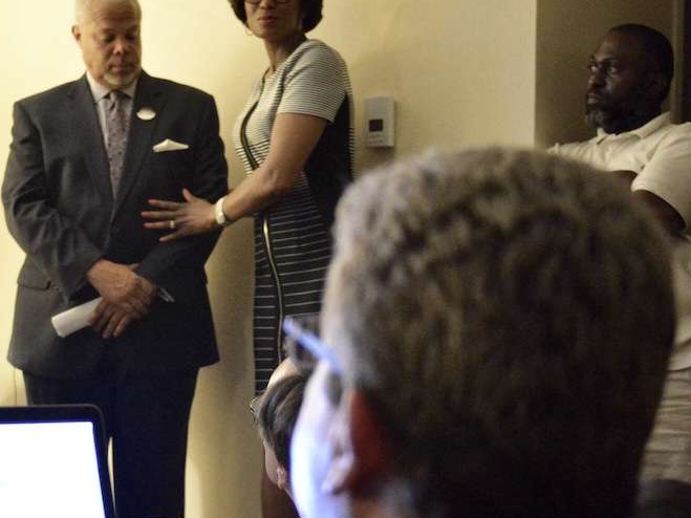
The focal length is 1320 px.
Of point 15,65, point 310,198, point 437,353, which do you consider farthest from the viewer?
point 15,65

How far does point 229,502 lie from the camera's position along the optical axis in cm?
399

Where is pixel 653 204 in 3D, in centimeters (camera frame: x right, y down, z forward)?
(72, -13, 309)

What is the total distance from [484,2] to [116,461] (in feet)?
5.17

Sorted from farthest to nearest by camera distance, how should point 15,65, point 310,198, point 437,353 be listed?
point 15,65, point 310,198, point 437,353

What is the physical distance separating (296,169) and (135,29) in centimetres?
67

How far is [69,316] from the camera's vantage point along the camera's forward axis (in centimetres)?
350

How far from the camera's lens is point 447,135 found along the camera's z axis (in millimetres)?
3546

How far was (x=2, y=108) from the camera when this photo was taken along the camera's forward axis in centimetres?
453

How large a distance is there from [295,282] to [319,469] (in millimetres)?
2620

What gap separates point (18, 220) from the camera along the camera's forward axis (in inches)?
142

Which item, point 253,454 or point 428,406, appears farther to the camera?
point 253,454

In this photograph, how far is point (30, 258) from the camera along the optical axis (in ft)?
12.0

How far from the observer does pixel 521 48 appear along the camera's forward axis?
3.44m

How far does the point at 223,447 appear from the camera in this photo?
3.99 metres

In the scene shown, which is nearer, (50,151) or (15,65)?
(50,151)

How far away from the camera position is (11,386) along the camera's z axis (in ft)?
14.7

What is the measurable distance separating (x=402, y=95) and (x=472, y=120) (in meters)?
0.24

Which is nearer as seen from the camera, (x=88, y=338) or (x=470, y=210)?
(x=470, y=210)

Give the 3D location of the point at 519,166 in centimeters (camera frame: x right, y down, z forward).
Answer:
(10, -5, 73)

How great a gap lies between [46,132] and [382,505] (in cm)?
305

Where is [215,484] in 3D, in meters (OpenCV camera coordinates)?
(-0.40, 0.69, 4.03)

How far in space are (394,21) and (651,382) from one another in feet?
9.93
